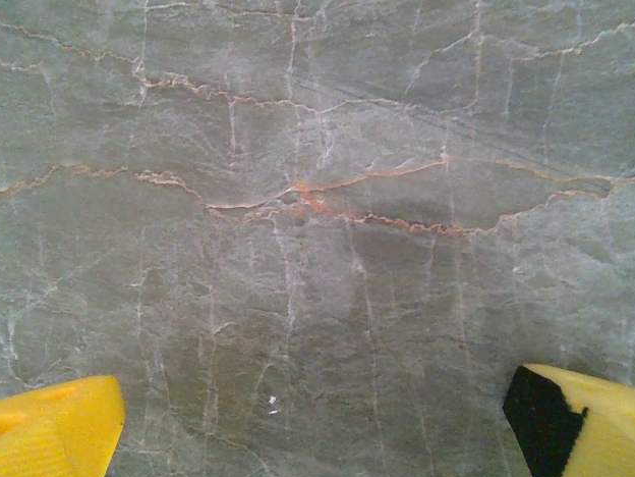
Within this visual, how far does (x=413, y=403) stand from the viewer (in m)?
0.098

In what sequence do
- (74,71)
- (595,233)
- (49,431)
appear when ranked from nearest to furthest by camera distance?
(49,431), (595,233), (74,71)

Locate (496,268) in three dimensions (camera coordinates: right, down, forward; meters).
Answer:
(0.042, 0.007, 0.095)

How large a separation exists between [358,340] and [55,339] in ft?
0.294

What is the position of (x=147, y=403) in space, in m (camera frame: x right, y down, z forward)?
(-0.048, 0.046, 0.111)

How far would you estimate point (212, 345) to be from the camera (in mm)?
108

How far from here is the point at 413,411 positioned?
9.8 cm

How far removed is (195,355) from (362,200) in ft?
0.201

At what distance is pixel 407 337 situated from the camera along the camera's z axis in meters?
0.098

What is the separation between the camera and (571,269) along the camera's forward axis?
9.2cm

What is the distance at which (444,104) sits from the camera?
0.097 metres

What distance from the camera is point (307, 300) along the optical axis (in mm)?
103

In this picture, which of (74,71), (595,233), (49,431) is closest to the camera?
(49,431)

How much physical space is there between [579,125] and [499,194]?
0.076 ft

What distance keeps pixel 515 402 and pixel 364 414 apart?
3.5 cm

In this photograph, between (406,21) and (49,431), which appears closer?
(49,431)

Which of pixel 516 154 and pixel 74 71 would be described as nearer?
pixel 516 154

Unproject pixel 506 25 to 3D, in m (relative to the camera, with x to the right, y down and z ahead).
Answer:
(0.045, -0.050, 0.095)

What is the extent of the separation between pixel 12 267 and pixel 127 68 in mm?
69

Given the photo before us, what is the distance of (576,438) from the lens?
2.88 inches

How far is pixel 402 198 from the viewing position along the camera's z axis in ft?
0.324

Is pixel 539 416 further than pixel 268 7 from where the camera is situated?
No

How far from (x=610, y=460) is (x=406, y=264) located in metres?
0.051
